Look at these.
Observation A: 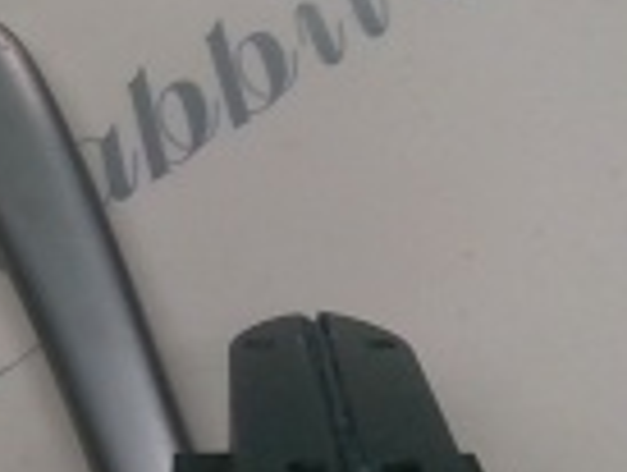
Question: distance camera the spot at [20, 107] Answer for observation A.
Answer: ~123 mm.

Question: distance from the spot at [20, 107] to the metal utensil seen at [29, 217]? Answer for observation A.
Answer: ~18 mm.

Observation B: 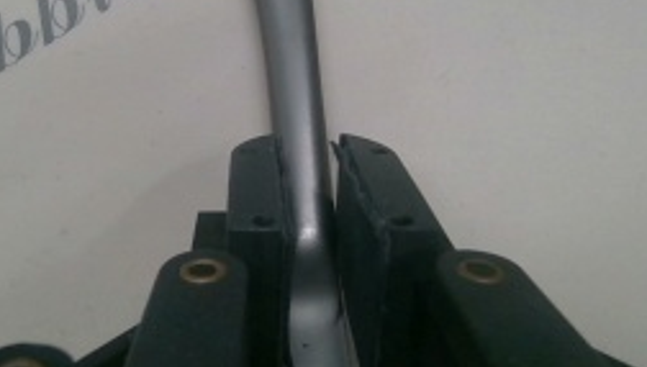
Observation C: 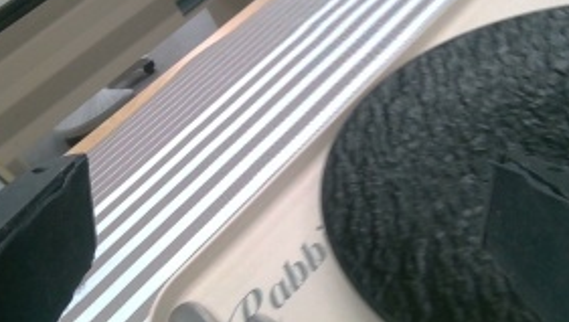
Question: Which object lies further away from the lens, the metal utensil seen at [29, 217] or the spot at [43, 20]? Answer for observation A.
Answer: The spot at [43, 20].

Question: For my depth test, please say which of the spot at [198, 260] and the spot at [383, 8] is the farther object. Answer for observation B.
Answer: The spot at [383, 8].

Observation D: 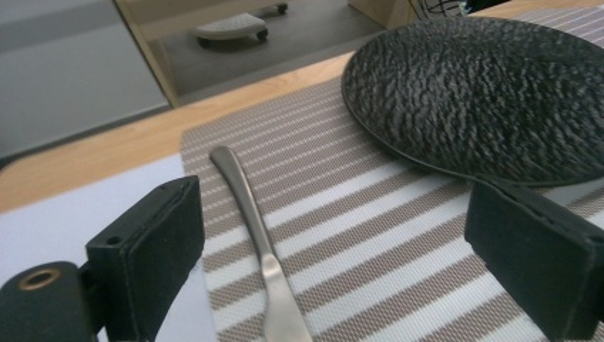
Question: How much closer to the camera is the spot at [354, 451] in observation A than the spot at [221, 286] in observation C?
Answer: 156 mm.

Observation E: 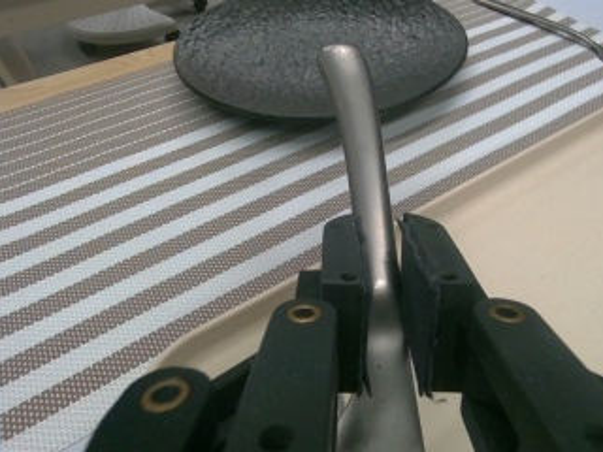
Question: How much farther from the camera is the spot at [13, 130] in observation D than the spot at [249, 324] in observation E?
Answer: 930 mm.

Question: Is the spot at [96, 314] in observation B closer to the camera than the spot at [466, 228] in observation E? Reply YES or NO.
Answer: YES.

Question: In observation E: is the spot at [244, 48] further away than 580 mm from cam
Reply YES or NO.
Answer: NO.

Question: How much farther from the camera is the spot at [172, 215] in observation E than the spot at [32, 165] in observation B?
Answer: 106 mm.

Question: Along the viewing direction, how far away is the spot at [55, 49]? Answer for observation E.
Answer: ~1706 mm.

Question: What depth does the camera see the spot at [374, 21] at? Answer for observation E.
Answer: ~324 mm.

